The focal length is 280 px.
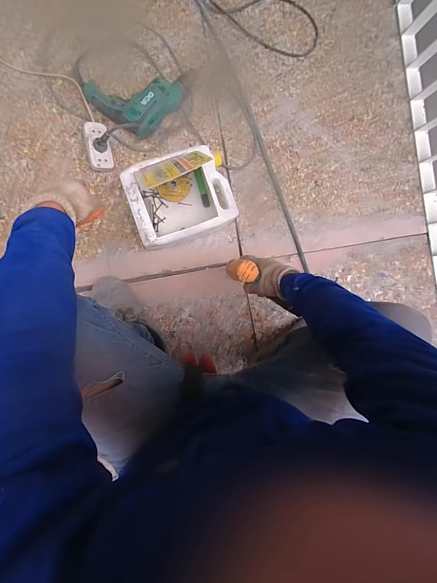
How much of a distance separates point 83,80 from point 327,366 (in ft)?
2.905

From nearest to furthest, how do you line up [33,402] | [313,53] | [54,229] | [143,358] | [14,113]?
1. [33,402]
2. [54,229]
3. [143,358]
4. [14,113]
5. [313,53]

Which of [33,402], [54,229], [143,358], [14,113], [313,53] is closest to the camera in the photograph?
[33,402]

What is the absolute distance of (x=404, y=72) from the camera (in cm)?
85.9

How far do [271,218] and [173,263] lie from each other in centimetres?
30.5

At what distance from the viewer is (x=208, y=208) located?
0.779 meters

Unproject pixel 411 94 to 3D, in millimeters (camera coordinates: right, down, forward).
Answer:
(588, -603, 874)

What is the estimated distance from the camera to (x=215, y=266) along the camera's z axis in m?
0.795

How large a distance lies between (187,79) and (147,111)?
0.148m

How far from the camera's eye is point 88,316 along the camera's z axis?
1.270 ft

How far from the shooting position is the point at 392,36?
851 millimetres

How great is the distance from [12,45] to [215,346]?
93.4cm

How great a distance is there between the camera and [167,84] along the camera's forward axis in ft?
2.306

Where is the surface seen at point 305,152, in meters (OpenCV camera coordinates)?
(0.252, -0.405, 0.826)

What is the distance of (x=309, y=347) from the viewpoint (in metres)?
0.473

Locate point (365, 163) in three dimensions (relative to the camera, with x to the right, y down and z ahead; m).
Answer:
(0.439, -0.384, 0.855)

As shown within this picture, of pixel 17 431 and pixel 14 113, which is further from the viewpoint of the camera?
pixel 14 113

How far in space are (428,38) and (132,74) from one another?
0.831 metres

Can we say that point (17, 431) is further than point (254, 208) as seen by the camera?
No

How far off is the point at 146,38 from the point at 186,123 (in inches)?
9.74

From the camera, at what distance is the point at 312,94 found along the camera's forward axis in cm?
82.3

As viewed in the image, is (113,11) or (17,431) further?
(113,11)

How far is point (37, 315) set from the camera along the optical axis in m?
0.277
